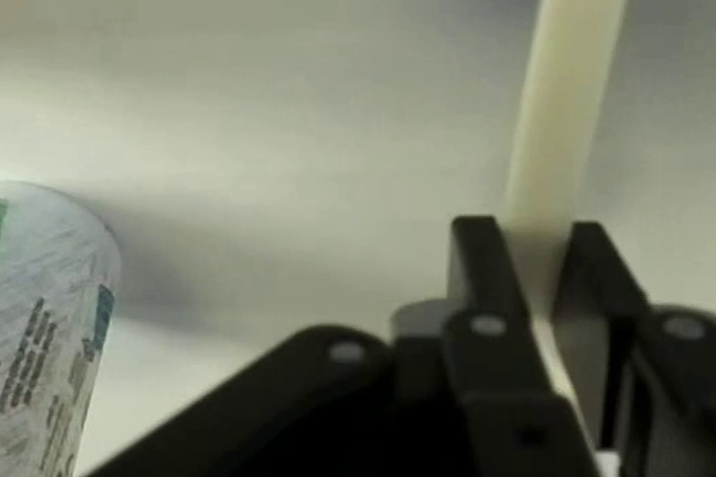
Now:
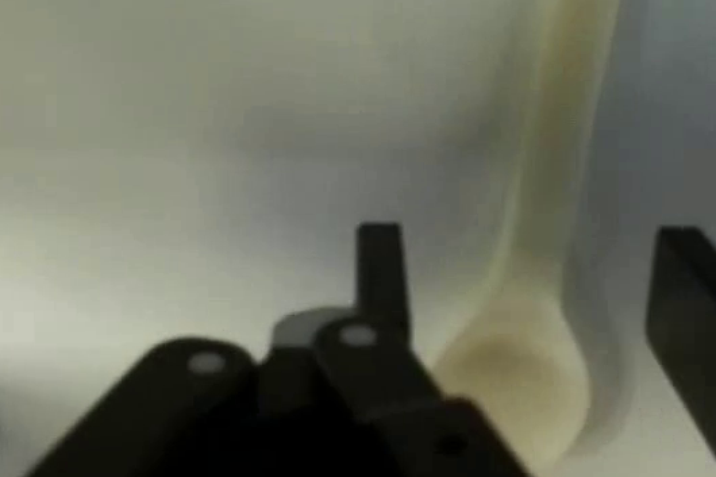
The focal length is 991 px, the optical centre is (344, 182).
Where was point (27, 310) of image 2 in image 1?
[131, 154]
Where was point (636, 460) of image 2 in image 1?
hidden
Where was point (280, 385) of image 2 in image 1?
on the gripper
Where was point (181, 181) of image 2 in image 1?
[223, 56]
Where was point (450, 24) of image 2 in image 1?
out of view
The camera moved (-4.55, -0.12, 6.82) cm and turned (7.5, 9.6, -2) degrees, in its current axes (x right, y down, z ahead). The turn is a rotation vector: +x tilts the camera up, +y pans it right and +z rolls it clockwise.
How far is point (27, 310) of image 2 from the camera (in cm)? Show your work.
Match in image 1: (131, 154)
Lens distortion: small
With the camera's turn undone = (131, 154) rotated by (-7.5, -9.6, 2) degrees = (-54, 275)
Disparity in x = -54 - 27 = -81 px
Pixels from centre = -54 - 344 = -398 px
Depth = (focal length * move right - pixels from centre * move ahead) / disparity = (991 * (-4.55) - (-398) * 6.82) / (-81) = (-4509.05 - (-2714.36)) / (-81) = -1794.69 / (-81) = 22.2 cm
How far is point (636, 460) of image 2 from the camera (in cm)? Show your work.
Match in image 1: hidden, so can't triangulate
Estimated depth: about 23.7 cm
